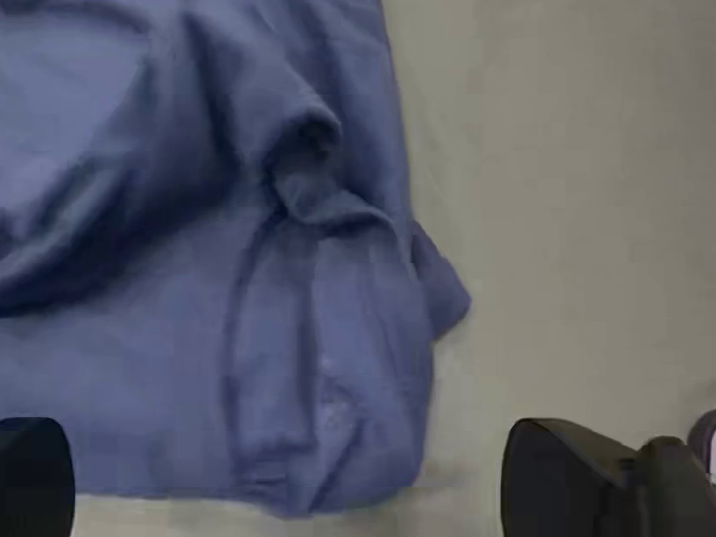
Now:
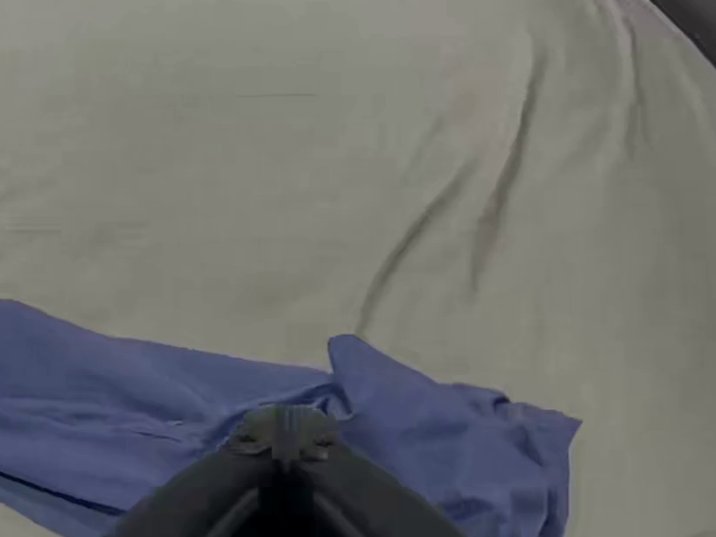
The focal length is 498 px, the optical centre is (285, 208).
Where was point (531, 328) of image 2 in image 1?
[402, 22]
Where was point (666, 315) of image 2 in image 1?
out of view
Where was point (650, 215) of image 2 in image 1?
out of view
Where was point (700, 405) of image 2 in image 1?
out of view
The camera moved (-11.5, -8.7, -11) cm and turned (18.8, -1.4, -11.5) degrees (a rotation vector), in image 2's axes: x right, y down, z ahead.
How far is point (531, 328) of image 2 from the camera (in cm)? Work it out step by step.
Same point in image 1: (402, 22)
Lens distortion: too large to triangulate
Depth ≈ 33.0 cm
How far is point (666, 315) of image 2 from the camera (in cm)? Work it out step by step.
Same point in image 1: out of view, so can't triangulate
Depth ≈ 31.7 cm
